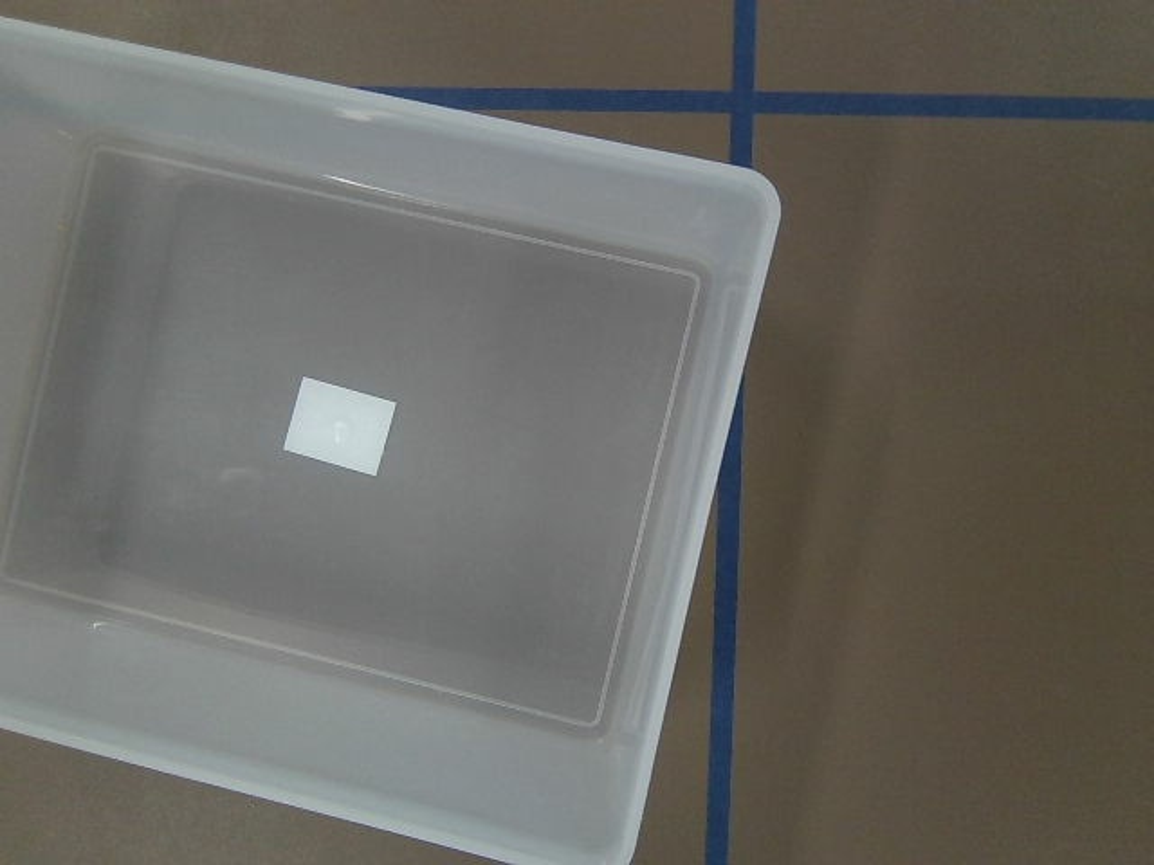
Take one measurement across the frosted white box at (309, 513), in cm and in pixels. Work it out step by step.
True size: about 24.0 cm
Endpoints: (254, 791), (393, 100)
Size in pixels = sqrt((393 - 254)^2 + (791 - 100)^2) = 705 px
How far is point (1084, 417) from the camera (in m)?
0.36
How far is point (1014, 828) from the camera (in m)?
0.36
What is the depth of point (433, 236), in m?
0.38
